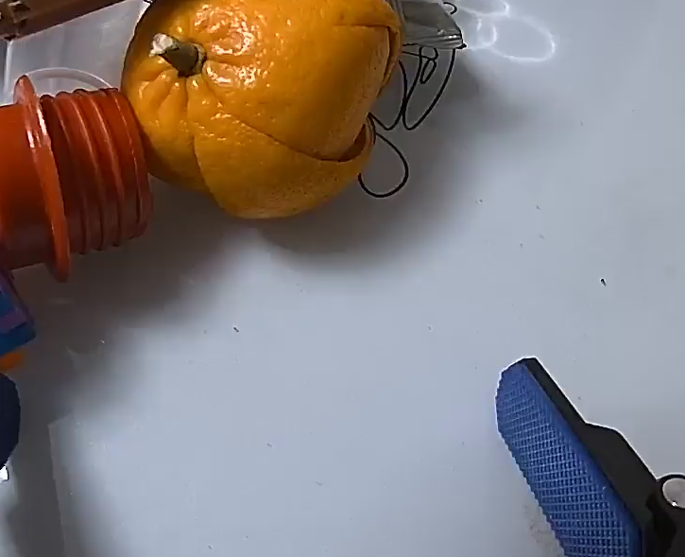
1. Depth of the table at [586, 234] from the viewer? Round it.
6 in
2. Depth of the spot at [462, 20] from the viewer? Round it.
7 in
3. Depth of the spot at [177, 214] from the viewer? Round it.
5 in
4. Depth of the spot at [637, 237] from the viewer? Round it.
6 in
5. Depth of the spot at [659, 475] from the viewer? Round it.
4 in
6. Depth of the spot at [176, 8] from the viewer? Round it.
4 in
